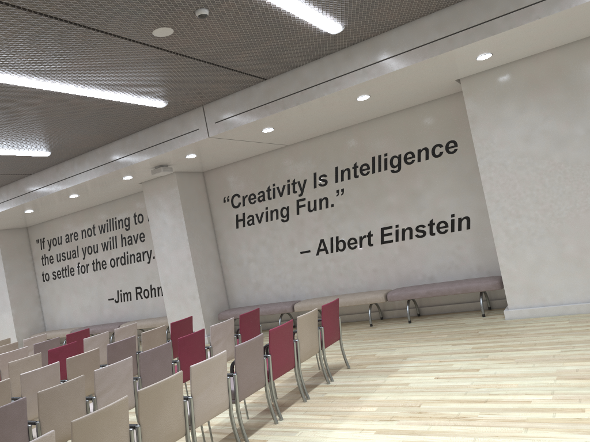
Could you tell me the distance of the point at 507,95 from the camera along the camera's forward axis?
7.06 metres

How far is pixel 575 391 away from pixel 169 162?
7.20 metres

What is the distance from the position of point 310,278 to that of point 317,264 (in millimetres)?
327

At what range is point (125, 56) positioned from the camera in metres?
5.50

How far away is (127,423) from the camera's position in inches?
138

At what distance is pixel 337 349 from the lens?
294 inches

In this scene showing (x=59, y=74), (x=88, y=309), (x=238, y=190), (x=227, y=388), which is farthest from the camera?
(x=88, y=309)

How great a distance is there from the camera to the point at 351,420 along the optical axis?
464 centimetres

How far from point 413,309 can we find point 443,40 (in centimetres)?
463

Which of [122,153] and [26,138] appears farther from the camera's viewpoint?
[122,153]

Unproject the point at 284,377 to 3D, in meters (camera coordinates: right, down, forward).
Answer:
(-0.13, 2.00, 6.52)

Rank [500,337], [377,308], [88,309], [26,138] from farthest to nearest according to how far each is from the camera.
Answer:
1. [88,309]
2. [377,308]
3. [26,138]
4. [500,337]

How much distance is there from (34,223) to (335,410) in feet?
38.4

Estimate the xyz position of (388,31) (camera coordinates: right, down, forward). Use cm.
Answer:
(115, -233, 628)

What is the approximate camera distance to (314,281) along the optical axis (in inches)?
387

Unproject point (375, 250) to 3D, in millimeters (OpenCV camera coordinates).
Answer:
(1448, 512, 9138)

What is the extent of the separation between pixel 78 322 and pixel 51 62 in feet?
32.7

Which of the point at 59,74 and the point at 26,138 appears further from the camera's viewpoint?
the point at 26,138

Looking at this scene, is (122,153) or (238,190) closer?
(122,153)

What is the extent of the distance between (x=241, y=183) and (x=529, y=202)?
5.62 meters

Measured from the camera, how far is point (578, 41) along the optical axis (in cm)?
658

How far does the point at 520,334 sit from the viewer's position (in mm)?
6369

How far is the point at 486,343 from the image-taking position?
6.27 m
